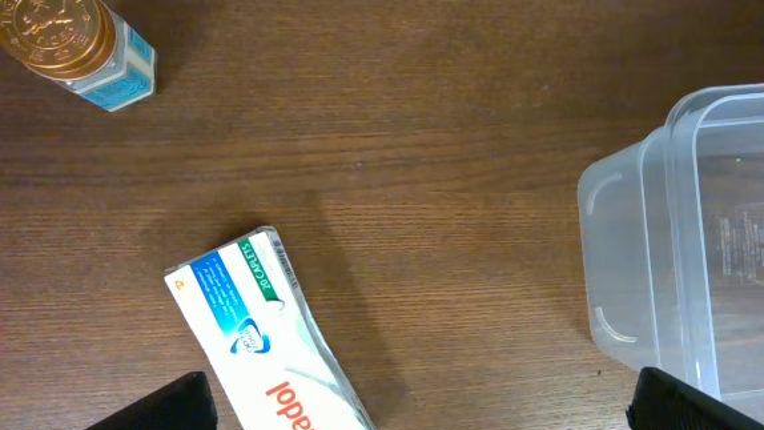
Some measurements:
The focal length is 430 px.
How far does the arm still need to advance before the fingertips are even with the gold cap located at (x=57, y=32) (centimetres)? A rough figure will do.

12

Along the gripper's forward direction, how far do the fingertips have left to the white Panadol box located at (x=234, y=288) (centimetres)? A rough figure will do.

9

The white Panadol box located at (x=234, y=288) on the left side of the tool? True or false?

True

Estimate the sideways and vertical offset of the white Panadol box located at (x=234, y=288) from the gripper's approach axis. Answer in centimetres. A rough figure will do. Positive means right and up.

[-8, -3]

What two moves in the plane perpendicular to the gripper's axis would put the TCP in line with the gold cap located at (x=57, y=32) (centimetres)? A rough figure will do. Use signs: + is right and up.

[-15, 7]

